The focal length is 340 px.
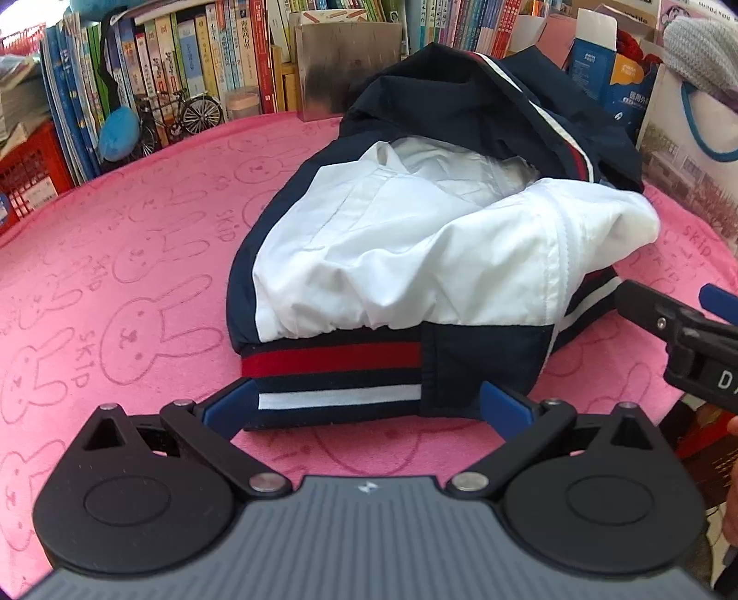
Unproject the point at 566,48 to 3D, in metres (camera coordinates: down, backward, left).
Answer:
(-0.582, -0.515, -0.445)

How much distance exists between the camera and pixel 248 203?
328 mm

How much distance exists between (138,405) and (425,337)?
184 mm

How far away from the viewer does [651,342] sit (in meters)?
0.234

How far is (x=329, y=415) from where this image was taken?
0.174 m

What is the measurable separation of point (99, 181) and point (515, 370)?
0.560 metres

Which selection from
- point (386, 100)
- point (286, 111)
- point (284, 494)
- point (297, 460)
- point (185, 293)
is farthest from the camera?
point (286, 111)

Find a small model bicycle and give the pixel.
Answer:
[184,115]

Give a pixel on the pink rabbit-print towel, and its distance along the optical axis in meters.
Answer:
(138, 286), 0.245 meters

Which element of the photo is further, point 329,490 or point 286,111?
point 286,111

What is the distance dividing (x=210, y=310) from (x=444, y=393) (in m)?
0.173

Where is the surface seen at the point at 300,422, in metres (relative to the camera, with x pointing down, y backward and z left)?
(0.062, -0.173, 0.037)

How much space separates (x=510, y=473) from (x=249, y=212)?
0.320 m

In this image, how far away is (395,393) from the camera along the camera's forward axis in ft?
0.587

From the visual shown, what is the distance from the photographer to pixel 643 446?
63mm

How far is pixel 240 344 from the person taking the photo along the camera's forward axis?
18.5 centimetres

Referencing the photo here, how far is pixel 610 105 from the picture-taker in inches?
19.67

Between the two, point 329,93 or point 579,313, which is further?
point 329,93

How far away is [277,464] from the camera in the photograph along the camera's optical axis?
0.171 m
